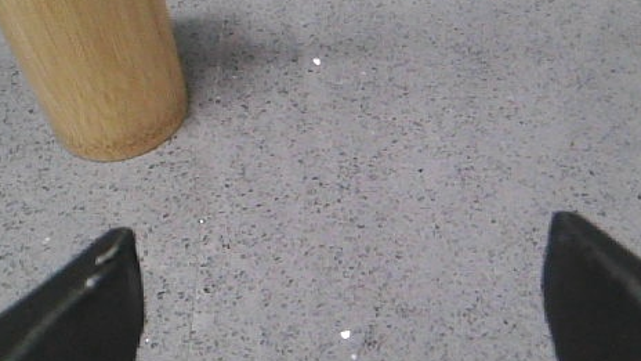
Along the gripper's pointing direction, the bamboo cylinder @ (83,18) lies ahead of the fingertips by 19.7 cm.
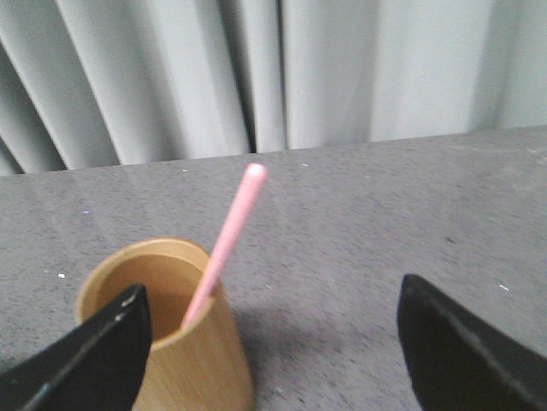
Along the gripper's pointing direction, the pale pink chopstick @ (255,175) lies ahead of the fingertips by 6.8 cm.
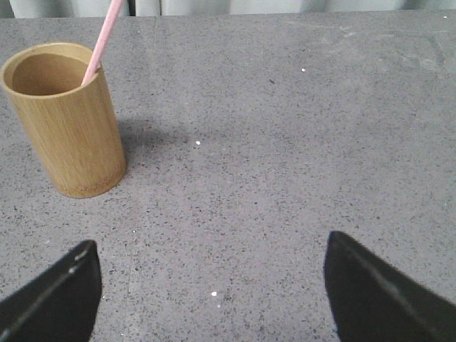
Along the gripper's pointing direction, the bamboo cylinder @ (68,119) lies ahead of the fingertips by 19.9 cm.
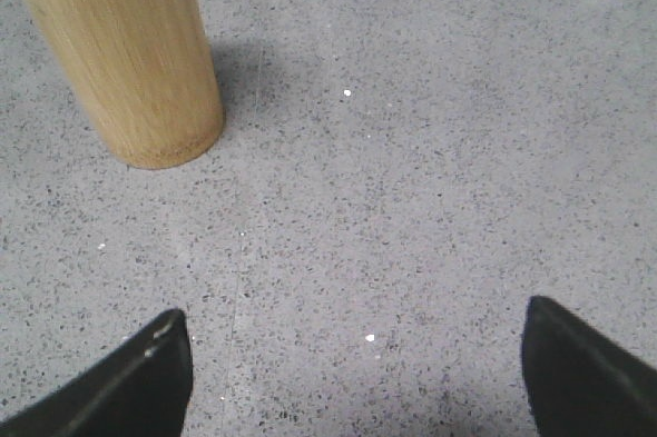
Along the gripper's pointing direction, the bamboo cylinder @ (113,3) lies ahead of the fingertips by 15.3 cm.
